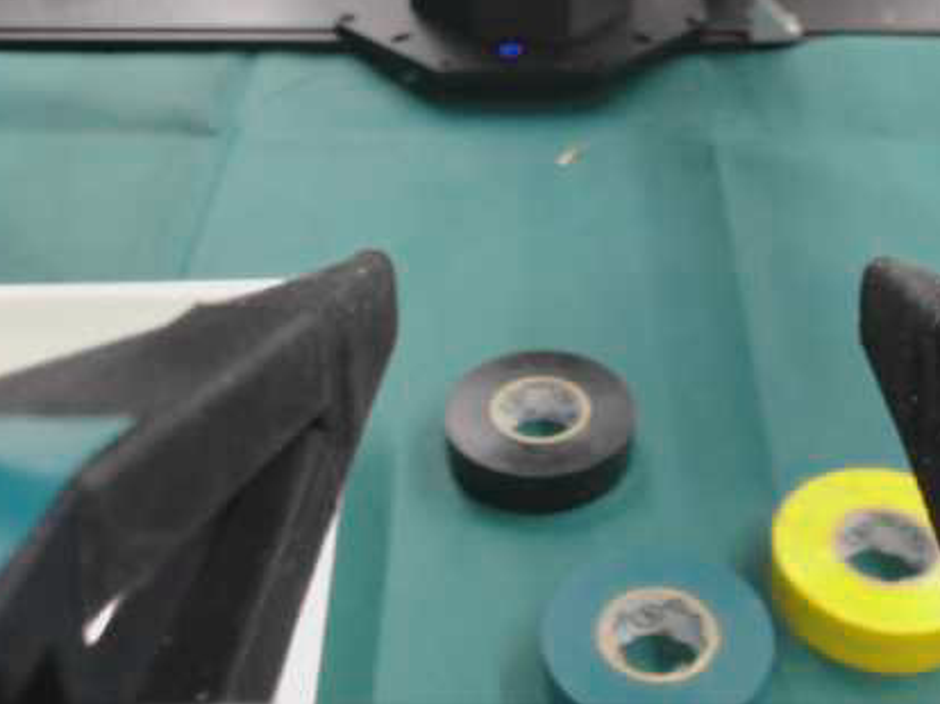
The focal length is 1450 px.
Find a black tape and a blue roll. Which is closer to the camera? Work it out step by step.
Black tape: at (539, 423), depth ≈ 55.1 cm
Blue roll: at (650, 632), depth ≈ 46.5 cm
Comparison: 46.5 < 55.1
Answer: blue roll
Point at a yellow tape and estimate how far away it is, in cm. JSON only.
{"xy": [866, 593], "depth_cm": 46.0}
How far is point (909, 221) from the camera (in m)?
0.681
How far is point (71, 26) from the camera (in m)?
0.828
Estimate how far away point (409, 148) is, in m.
0.723
